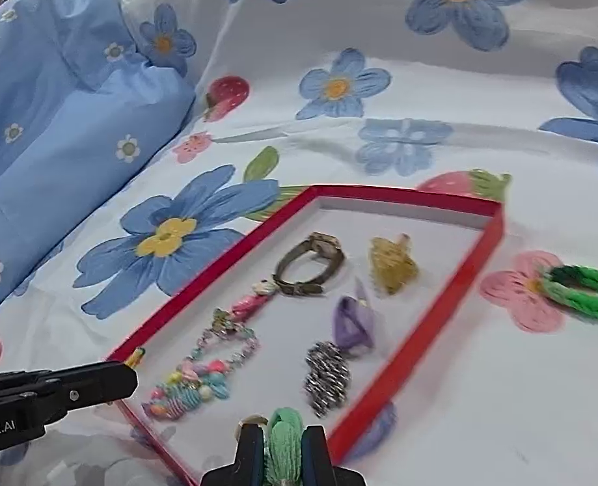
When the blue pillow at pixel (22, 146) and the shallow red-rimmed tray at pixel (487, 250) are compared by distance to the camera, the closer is the shallow red-rimmed tray.
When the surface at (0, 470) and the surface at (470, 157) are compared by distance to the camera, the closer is the surface at (0, 470).
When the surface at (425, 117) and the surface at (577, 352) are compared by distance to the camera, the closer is the surface at (577, 352).
